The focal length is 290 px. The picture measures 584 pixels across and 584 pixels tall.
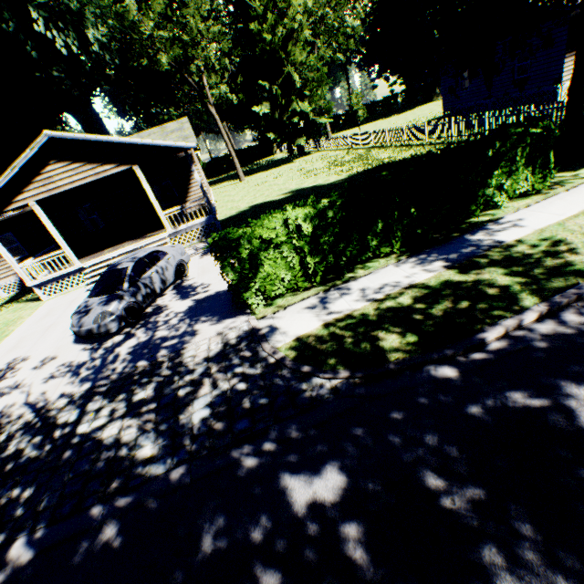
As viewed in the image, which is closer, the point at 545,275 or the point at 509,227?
the point at 545,275

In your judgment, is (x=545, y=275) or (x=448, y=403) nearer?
(x=448, y=403)

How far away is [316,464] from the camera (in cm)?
388

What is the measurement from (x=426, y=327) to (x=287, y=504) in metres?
3.59

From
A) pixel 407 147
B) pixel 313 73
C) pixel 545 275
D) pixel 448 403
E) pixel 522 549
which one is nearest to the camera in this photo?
pixel 522 549

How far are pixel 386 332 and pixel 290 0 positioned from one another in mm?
39398

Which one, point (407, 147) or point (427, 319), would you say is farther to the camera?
point (407, 147)

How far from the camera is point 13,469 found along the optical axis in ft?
17.8

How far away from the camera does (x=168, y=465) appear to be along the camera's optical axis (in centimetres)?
452

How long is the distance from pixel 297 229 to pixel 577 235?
19.7 ft

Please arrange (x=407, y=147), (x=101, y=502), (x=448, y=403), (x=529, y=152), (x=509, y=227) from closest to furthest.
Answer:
1. (x=448, y=403)
2. (x=101, y=502)
3. (x=509, y=227)
4. (x=529, y=152)
5. (x=407, y=147)

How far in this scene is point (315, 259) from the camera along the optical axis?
25.0 feet

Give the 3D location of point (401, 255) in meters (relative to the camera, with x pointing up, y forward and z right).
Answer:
(1.02, 8.03, 3.02)

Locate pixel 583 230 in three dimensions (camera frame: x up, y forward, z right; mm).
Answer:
(1331, 6309, 6299)

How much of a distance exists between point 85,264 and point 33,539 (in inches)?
553

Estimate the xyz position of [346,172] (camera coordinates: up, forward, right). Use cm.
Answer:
(823, 2003, 372)

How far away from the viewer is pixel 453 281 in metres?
6.17

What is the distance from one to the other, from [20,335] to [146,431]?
10.9 m

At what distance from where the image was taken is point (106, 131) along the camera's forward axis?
114ft

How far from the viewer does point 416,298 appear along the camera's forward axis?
238 inches

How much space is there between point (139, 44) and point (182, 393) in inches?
1370

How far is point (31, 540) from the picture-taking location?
416 centimetres

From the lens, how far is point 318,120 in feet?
116
